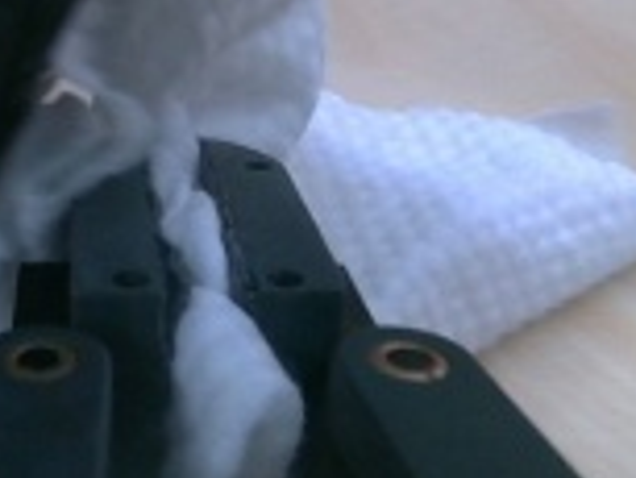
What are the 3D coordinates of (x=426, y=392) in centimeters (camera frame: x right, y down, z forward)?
(0.7, 1.1, 7.0)

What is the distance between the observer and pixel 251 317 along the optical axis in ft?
0.269

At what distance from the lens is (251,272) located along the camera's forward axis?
0.083 metres

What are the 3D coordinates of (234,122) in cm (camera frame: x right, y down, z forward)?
(-1.0, -1.4, 11.2)

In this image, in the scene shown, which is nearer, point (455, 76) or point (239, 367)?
point (239, 367)

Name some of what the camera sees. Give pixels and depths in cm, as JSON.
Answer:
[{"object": "white cloth", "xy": [214, 288], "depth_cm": 8.6}]

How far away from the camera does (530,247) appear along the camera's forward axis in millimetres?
116

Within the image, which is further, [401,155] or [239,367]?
[401,155]

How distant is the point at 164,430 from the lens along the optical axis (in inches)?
3.05

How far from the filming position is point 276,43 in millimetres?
111

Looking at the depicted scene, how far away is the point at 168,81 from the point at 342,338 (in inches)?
1.46

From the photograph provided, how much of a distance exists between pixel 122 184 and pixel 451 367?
0.122 ft

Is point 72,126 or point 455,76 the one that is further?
point 455,76

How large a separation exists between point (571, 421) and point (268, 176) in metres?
0.059

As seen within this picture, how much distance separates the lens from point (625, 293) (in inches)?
5.19

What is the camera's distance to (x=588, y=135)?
0.512 feet

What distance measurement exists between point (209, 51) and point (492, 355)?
1.96 inches

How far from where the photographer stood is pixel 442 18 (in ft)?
0.554
